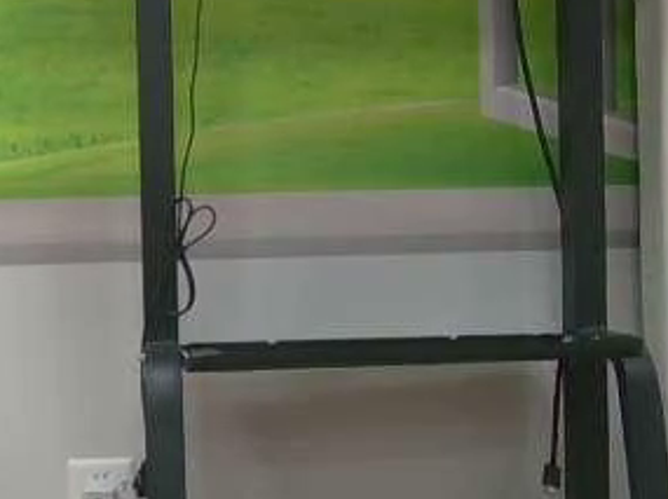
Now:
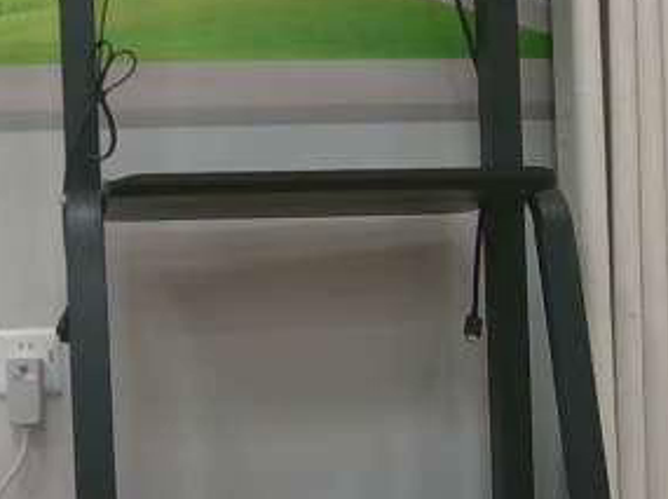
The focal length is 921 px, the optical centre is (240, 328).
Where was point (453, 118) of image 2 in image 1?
[534, 246]
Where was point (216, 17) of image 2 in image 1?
[295, 147]
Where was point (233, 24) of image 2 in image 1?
[311, 154]
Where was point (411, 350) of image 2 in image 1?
[486, 481]
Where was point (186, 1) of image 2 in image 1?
[264, 131]
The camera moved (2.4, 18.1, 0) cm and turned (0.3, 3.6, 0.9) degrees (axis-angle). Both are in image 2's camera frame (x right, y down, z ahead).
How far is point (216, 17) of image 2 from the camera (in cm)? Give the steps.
Same point in image 1: (295, 147)
Lens distortion: small
Without the rotation = (295, 147) rotated by (-0.3, -3.6, -0.9) degrees = (234, 152)
Shift in y = 152 - 17 = 135 px
Pixels from centre = 152 - 328 = -176 px
Depth = (focal length * move down - pixels from centre * move ahead) / shift = (921 * 18.1 - (-176) * 0) / 135 = (16670.1 - 0) / 135 = 16670.1 / 135 = 123.5 cm
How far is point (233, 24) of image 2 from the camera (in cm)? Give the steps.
Same point in image 1: (311, 154)
Lens distortion: small
Without the rotation = (311, 154) rotated by (-0.3, -3.6, -0.9) degrees = (250, 159)
Shift in y = 159 - 24 = 135 px
Pixels from centre = 159 - 328 = -169 px
Depth = (focal length * move down - pixels from centre * move ahead) / shift = (921 * 18.1 - (-169) * 0) / 135 = (16670.1 - 0) / 135 = 16670.1 / 135 = 123.5 cm
